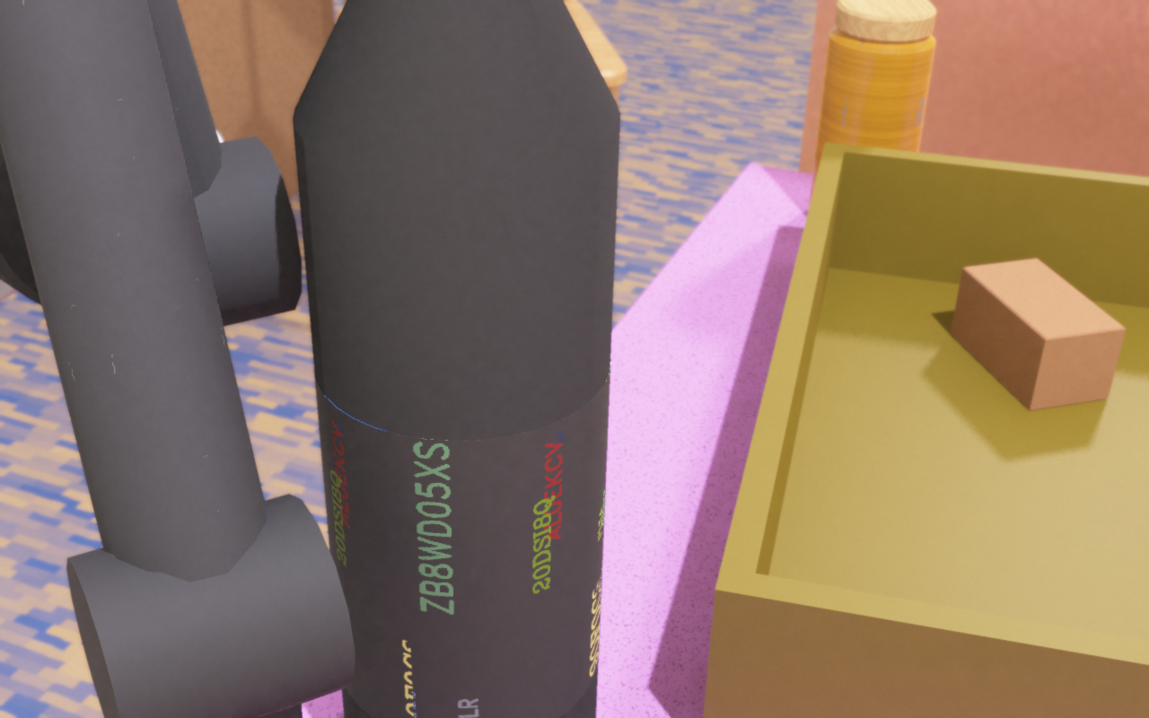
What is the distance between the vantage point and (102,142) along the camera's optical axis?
1.068 feet

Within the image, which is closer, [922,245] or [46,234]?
[46,234]

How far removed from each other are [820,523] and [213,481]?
32.7 cm

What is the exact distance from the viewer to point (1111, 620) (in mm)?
550

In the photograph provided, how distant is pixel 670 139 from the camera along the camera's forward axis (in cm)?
318.9

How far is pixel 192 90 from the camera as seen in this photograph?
1.254 ft

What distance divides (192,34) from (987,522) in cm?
213.6

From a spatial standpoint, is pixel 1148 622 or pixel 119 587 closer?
pixel 119 587

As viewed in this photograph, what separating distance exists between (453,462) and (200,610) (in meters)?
0.08

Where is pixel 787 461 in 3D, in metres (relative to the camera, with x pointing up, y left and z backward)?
(-0.044, -0.092, -0.599)

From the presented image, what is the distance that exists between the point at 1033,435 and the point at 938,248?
16.0 centimetres

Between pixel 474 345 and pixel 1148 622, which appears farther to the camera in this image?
pixel 1148 622

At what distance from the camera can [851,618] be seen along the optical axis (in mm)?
443

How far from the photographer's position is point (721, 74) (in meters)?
3.58

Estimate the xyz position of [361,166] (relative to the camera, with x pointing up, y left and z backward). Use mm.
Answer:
(47, 52, -344)

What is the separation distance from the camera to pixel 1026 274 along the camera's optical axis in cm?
71.8

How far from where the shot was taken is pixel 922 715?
0.46 m
